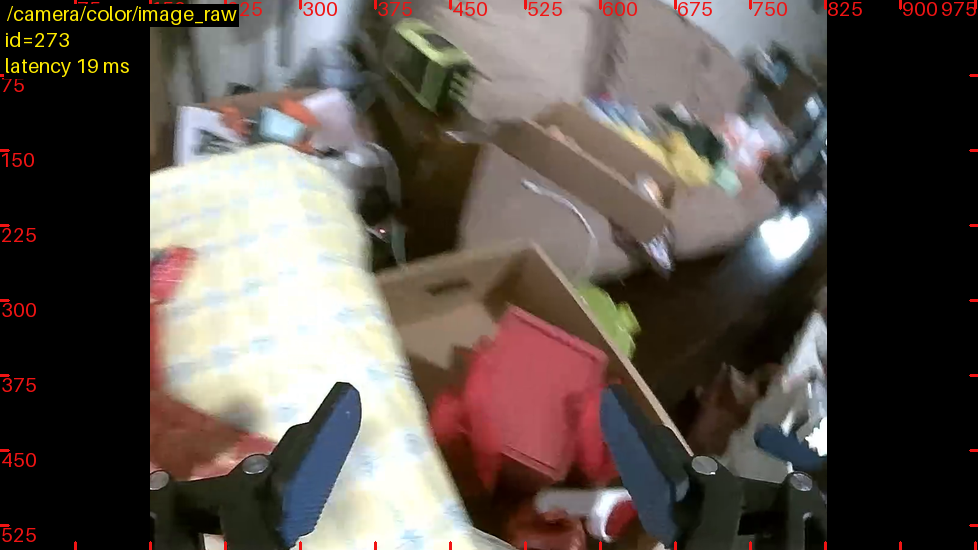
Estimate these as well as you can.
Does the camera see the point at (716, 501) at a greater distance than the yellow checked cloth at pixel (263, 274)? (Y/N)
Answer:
N.
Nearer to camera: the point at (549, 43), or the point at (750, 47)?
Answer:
The point at (549, 43).
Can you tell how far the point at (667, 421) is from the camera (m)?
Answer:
Roughly 0.34 m.
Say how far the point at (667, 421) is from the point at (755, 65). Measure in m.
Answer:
Roughly 2.70 m.
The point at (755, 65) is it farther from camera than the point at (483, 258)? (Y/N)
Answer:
Y.
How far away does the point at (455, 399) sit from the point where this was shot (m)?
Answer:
Roughly 0.26 m.
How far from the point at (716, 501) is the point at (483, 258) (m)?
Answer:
Roughly 0.42 m.
